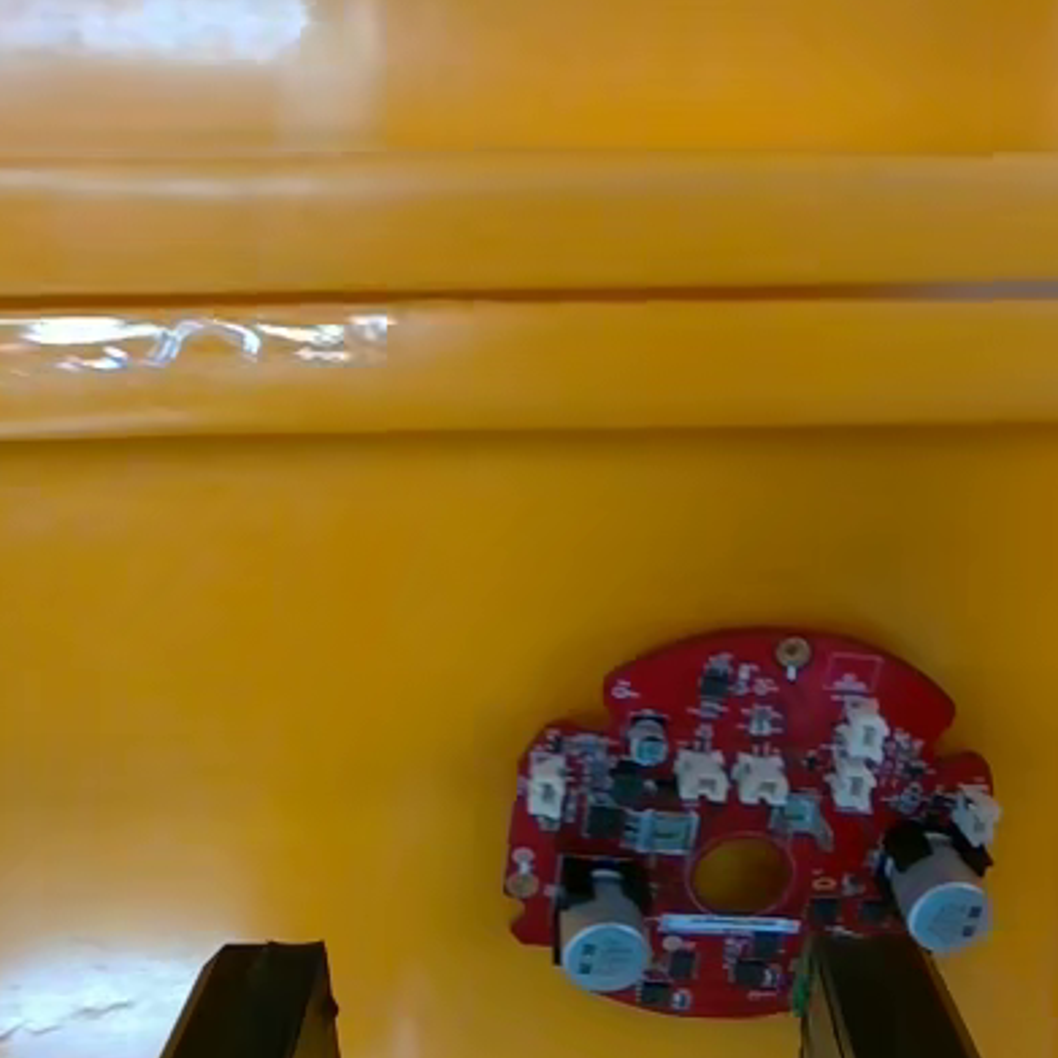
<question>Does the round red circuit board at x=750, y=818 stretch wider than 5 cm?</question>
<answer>yep</answer>
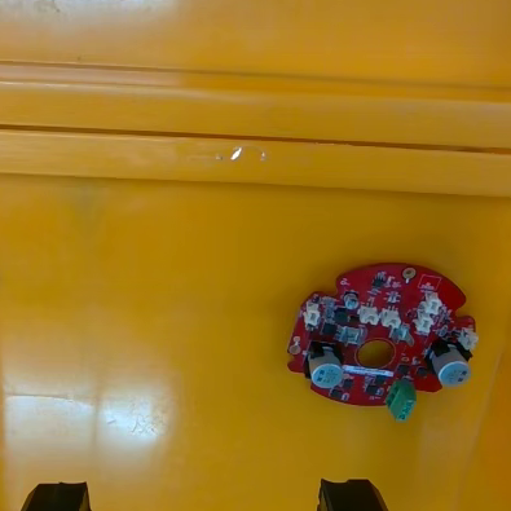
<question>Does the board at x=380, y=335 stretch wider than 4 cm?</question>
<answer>yep</answer>
